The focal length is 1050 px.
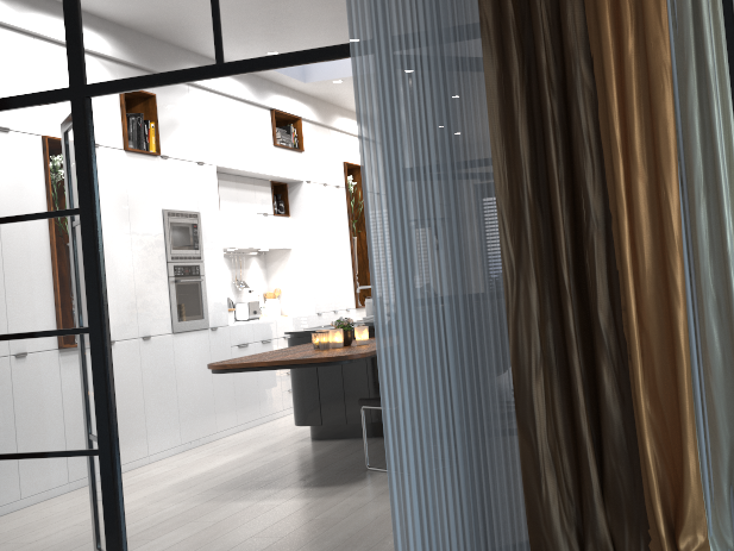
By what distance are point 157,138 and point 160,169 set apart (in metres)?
0.25

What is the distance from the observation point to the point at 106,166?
26.0 ft

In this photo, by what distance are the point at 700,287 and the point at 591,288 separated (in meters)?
0.36

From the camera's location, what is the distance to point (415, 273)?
3.84 meters

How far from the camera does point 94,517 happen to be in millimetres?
4633

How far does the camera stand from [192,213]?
905 cm

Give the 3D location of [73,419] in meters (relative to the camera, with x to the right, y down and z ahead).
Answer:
(-1.26, 0.62, 4.66)

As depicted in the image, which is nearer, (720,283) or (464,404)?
(720,283)

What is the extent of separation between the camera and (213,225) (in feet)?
30.9

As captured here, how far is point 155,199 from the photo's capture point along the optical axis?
28.0 ft

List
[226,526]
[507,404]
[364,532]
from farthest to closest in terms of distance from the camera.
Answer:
[226,526], [364,532], [507,404]

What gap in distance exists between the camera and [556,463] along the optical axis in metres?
3.54

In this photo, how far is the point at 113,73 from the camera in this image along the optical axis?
15.0 ft

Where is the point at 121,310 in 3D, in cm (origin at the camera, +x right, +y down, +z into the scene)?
(-181, 25, 797)

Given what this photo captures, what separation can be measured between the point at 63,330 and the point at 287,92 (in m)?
6.77

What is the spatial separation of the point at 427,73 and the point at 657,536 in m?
1.80

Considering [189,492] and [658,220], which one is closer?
[658,220]

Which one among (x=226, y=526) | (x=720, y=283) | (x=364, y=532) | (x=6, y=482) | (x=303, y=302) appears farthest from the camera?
(x=303, y=302)

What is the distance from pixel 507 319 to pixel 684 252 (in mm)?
642

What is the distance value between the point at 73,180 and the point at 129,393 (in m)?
3.59

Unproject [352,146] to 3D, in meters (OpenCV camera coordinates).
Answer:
(-0.17, -1.58, 12.96)

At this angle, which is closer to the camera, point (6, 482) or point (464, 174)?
point (464, 174)

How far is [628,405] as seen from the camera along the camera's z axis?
11.6 feet
